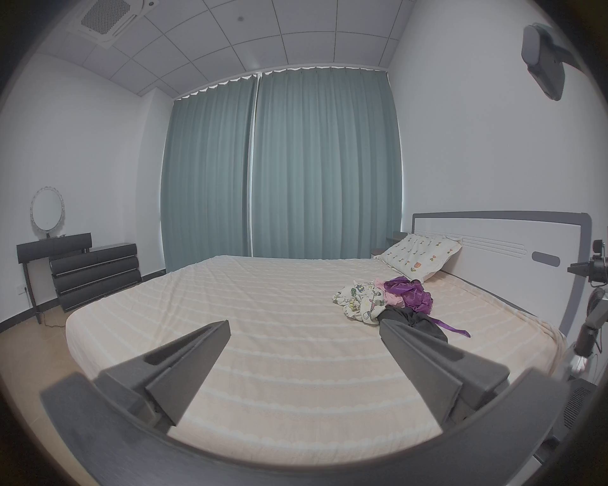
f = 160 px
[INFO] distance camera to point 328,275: 1.1 meters.
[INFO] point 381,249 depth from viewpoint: 1.9 meters.
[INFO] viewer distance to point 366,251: 1.9 meters.
